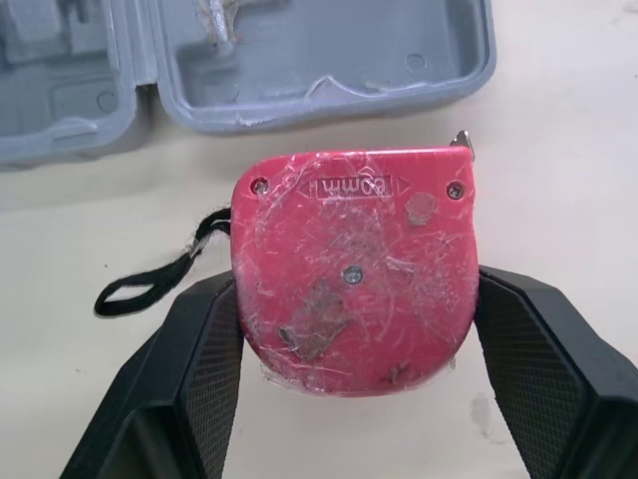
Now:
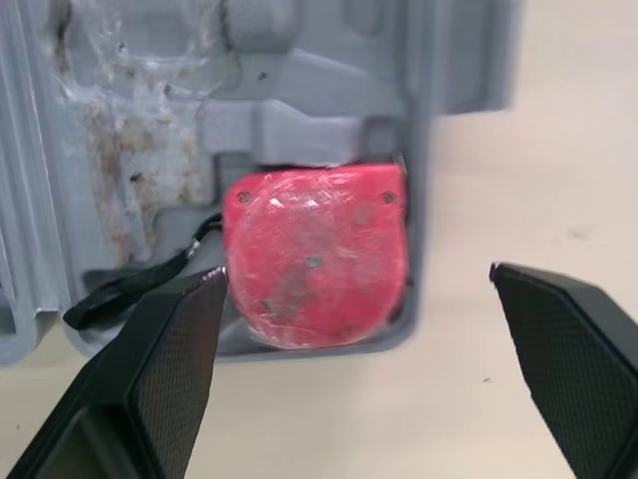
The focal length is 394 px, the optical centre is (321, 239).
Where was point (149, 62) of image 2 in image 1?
out of view
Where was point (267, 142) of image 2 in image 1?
out of view
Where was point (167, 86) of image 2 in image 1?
out of view
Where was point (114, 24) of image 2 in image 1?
out of view
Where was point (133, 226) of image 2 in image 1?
[218, 20]
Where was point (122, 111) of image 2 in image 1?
out of view
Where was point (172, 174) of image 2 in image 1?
out of view
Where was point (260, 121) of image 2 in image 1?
out of view
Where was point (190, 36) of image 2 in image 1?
out of view
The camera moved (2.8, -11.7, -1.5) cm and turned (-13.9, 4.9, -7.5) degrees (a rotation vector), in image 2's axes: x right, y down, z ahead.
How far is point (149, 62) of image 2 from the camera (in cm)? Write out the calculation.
In image 1: out of view, so can't triangulate
Depth by eye ≈ 12.7 cm
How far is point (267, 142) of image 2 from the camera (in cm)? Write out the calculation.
In image 1: out of view, so can't triangulate
Depth by eye ≈ 13.1 cm
